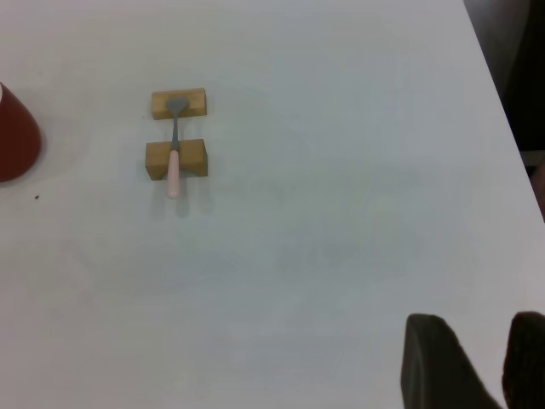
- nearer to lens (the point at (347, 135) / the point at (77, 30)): the point at (347, 135)
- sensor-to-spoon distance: 52.5 centimetres
